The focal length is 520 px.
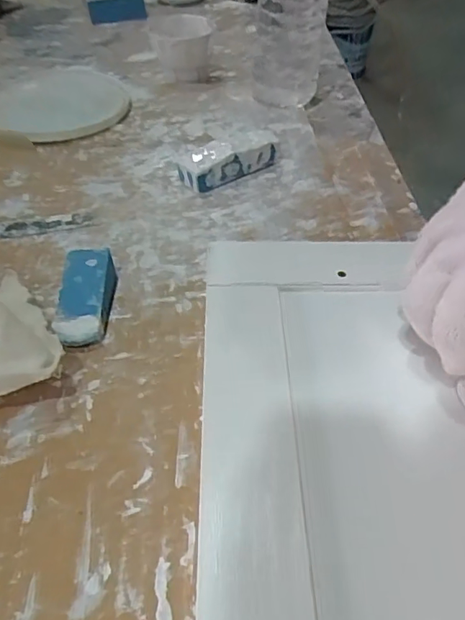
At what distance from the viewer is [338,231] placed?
0.331 metres

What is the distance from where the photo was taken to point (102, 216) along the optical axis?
34.7cm

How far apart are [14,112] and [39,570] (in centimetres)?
39.1

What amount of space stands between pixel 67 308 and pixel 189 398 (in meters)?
0.084

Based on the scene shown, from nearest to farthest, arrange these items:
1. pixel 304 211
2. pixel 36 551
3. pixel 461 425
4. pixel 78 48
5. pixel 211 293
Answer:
1. pixel 36 551
2. pixel 461 425
3. pixel 211 293
4. pixel 304 211
5. pixel 78 48

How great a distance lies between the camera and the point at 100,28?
2.121 ft

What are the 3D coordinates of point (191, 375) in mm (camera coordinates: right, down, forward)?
(-19, 32, 251)

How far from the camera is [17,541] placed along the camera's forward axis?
197 millimetres

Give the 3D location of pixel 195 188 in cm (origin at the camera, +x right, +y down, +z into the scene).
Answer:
(-2.5, -8.4, 36.2)

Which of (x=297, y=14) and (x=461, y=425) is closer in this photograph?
(x=461, y=425)

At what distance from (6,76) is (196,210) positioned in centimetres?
31.6

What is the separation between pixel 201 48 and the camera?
1.579ft

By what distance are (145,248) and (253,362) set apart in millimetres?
122

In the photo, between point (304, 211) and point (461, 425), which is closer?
point (461, 425)

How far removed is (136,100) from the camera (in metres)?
0.471

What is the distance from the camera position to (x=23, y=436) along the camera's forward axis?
0.754ft

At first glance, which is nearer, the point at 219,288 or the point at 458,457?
the point at 458,457

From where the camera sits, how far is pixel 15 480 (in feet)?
0.706

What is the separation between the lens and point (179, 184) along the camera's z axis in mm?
374

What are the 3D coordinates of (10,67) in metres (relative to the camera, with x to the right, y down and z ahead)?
(-0.227, -0.247, 0.549)

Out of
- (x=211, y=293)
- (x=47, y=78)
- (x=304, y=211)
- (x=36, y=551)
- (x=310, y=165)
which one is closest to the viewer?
(x=36, y=551)

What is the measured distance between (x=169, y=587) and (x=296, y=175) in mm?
286

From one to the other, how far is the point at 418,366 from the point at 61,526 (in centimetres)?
17.0
